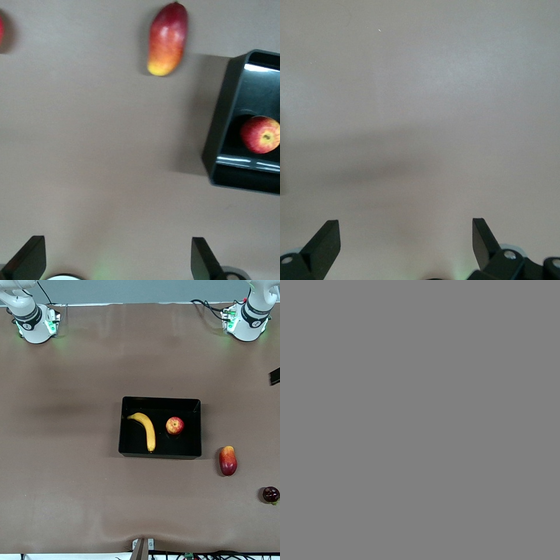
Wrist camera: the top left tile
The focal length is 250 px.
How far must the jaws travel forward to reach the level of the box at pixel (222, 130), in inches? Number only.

11.5

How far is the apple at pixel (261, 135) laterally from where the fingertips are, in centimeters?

25.3 to the right

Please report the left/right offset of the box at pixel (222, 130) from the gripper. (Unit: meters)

0.169 to the right

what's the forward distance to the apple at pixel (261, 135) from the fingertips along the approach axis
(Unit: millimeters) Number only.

312

